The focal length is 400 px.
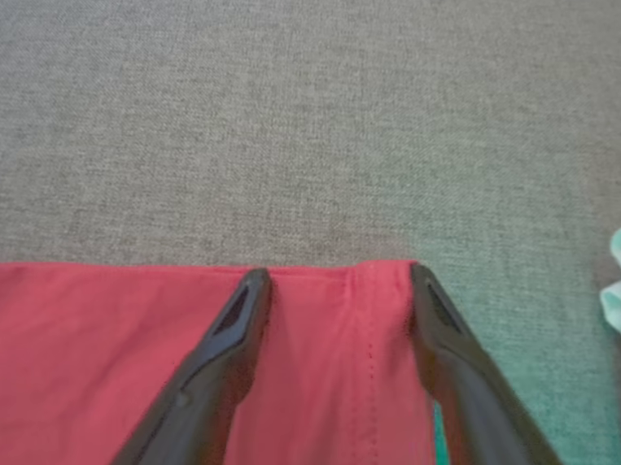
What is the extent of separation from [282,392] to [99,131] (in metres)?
0.093

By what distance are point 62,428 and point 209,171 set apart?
2.90 inches

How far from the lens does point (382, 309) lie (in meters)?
0.100

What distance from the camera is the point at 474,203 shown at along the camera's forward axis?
11.3 centimetres

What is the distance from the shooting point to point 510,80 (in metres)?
0.132

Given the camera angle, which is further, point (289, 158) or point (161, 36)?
point (161, 36)

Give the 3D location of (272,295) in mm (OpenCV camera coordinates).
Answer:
(-10, 16, 104)

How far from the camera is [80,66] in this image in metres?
0.134

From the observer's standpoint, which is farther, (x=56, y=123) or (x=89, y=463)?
(x=56, y=123)

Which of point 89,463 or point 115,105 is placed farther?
point 115,105

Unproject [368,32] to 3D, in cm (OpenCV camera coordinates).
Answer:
(2.0, -7.0, 14.0)

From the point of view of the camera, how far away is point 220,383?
0.074 metres

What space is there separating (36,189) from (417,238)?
107 millimetres

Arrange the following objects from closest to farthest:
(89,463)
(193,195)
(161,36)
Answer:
(89,463), (193,195), (161,36)

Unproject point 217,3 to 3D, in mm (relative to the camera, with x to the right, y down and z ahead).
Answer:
(-33, -82, 147)

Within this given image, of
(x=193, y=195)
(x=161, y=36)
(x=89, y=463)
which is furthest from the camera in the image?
(x=161, y=36)

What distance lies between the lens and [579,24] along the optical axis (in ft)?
0.477

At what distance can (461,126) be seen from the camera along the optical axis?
0.124 metres

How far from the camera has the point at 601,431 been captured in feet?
0.299

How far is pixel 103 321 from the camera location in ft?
0.335

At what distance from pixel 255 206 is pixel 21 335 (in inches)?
2.61

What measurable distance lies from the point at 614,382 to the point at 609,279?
0.091ft
